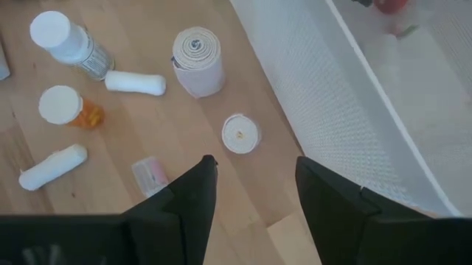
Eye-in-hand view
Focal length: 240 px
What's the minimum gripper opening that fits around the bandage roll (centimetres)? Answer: 5.3 cm
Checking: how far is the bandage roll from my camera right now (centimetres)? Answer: 24.8 cm
